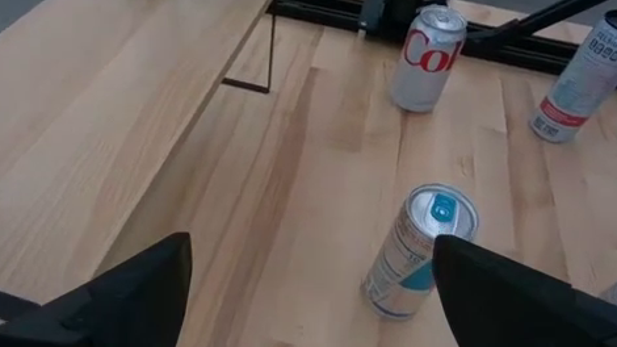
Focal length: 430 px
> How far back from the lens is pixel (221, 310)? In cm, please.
37.0 centimetres
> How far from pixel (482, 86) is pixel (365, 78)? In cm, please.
17.5 centimetres
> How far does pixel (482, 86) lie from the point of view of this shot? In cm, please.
64.0 centimetres
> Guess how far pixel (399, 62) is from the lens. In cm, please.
55.3 centimetres
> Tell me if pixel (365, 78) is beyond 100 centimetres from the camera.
no
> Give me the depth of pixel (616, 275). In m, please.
0.449 metres
